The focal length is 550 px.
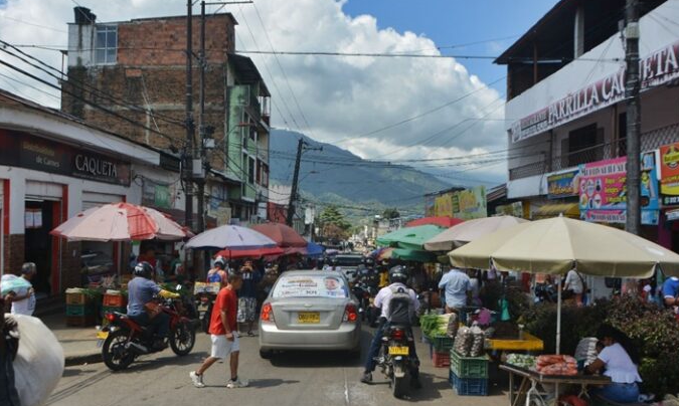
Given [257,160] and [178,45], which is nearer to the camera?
[178,45]

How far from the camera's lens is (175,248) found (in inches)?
978

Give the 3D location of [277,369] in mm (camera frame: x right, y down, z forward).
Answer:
(-991, 2649, 8739)

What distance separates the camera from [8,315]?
4.05 metres

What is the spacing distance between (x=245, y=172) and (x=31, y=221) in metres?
26.1

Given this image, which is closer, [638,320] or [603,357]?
[603,357]

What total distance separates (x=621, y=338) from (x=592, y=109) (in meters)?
12.6

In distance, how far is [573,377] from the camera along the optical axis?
5295mm

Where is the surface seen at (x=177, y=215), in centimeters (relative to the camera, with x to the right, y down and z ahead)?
(-734, 57, 2501)

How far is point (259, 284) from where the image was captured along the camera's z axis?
1635cm

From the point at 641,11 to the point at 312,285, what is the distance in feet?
46.7

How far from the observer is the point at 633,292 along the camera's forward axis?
26.8ft

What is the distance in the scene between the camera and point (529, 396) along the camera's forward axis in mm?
5653

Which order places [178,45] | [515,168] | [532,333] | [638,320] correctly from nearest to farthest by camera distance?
1. [638,320]
2. [532,333]
3. [515,168]
4. [178,45]

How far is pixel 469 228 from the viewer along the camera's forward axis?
12123mm

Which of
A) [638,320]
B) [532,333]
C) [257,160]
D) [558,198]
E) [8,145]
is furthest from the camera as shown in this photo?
[257,160]

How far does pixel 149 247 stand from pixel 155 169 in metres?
7.53

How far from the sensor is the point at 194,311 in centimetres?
1285

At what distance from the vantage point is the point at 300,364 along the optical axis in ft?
29.7

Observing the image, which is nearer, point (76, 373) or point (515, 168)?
point (76, 373)

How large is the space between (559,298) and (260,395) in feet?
13.2

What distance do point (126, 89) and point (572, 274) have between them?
30983 mm

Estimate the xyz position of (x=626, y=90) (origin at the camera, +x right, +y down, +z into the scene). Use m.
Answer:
(5.15, -2.01, 9.80)
